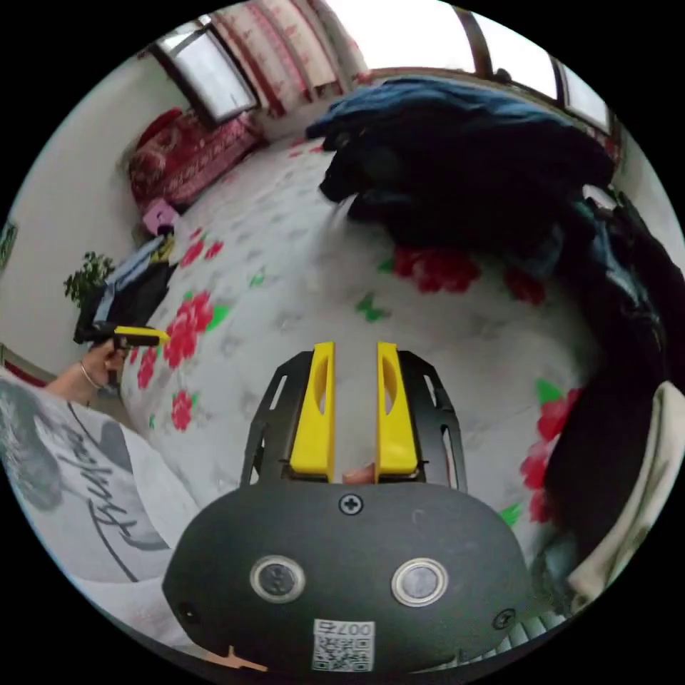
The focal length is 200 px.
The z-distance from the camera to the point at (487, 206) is 17.2 cm.
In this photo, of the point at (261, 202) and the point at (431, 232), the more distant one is the point at (261, 202).
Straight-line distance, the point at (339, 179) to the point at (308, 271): 18.3 cm.
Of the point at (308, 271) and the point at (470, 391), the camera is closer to the point at (470, 391).
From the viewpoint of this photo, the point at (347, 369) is 26.8 cm away.
